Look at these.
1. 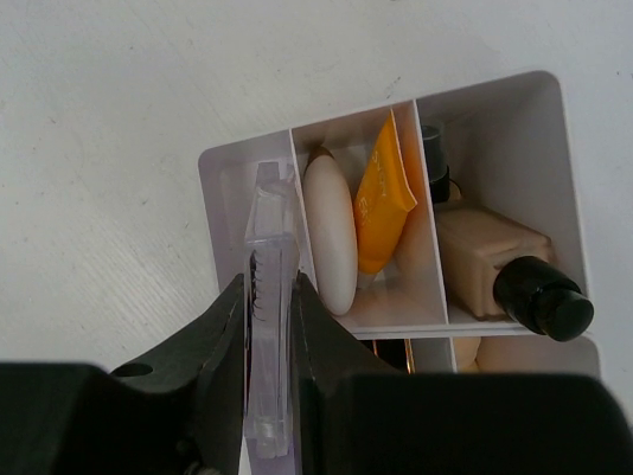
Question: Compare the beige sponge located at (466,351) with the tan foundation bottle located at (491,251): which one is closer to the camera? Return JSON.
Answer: {"estimate": "tan foundation bottle"}

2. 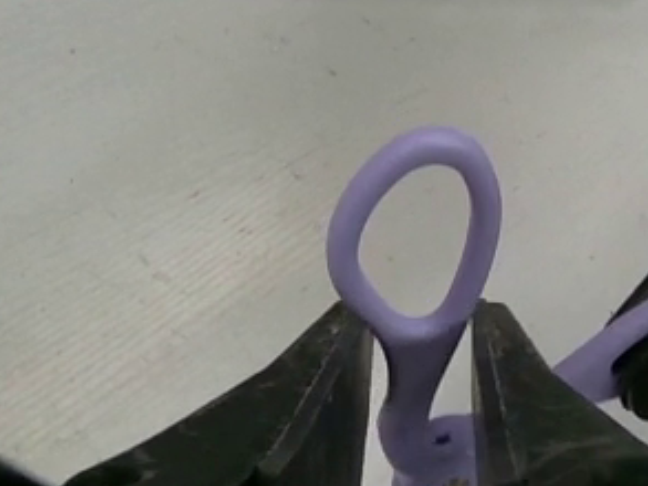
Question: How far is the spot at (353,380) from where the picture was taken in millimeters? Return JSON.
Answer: {"estimate_mm": 133}

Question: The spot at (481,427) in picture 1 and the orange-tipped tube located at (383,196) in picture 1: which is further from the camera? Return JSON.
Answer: {"estimate": "orange-tipped tube located at (383,196) in picture 1"}

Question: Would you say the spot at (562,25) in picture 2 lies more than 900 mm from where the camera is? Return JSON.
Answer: {"estimate": false}

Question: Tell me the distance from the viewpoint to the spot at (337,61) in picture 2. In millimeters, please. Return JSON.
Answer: {"estimate_mm": 358}

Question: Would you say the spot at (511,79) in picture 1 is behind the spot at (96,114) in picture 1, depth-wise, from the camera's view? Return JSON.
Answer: {"estimate": false}

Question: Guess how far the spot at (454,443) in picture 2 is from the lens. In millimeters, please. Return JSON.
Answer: {"estimate_mm": 160}

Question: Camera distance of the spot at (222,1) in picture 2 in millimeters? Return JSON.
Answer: {"estimate_mm": 351}

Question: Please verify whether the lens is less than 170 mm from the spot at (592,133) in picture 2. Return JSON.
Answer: {"estimate": false}

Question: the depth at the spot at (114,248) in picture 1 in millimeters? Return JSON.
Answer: {"estimate_mm": 292}

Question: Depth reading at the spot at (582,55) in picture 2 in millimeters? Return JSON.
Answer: {"estimate_mm": 395}

